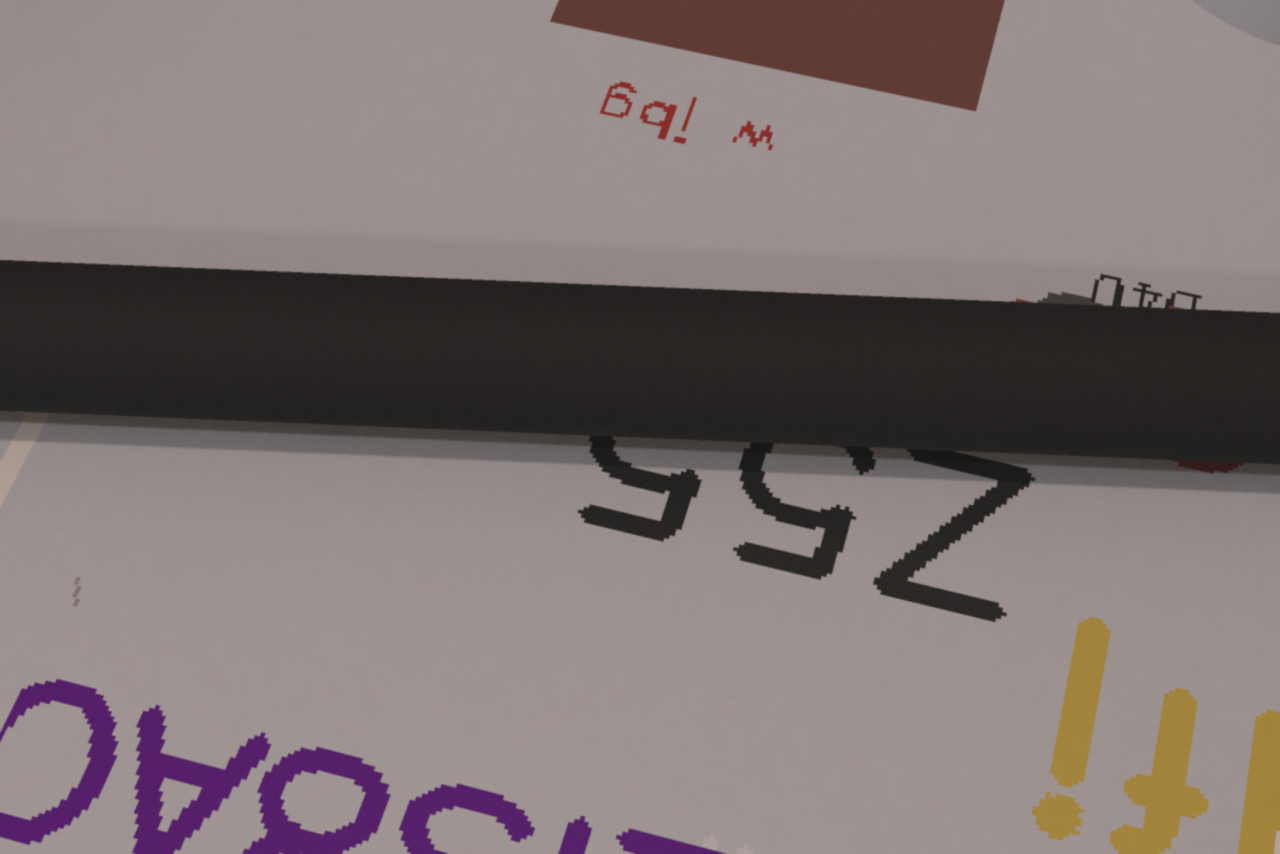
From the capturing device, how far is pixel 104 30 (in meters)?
0.428

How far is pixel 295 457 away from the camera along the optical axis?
373 mm

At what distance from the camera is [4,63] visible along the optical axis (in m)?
0.423

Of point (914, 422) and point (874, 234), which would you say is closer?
point (914, 422)

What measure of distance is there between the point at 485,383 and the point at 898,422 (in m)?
0.066

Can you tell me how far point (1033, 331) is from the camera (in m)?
0.359

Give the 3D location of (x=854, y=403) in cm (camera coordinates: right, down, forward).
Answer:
(3.4, -0.4, 35.8)

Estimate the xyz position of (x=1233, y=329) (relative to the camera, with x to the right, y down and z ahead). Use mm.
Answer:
(94, -15, 359)

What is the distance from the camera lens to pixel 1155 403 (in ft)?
1.170

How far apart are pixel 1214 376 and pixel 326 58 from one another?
0.574ft

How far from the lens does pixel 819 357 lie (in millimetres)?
357

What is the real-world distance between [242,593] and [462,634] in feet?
0.117

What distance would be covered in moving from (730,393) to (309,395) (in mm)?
67

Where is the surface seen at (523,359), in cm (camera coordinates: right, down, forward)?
(-1.8, -1.1, 35.7)

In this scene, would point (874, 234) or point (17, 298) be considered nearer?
point (17, 298)

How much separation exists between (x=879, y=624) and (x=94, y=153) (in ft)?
0.548

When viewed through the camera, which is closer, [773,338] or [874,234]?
[773,338]

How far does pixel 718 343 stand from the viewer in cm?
35.7

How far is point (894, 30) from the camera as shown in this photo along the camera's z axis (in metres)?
0.432

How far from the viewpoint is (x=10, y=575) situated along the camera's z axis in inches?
14.14

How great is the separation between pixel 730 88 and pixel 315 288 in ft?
0.330
